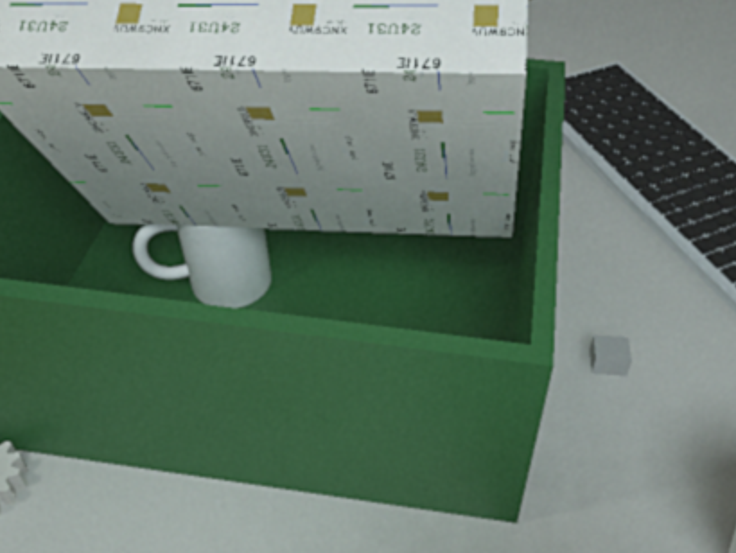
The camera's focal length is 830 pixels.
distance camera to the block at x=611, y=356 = 0.621 metres
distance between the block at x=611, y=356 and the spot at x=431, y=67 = 0.306 metres
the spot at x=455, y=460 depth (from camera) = 0.506 metres
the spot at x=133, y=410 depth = 0.531 metres
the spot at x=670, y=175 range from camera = 0.775 metres
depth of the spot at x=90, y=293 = 0.469 metres
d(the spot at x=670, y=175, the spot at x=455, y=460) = 0.413 metres
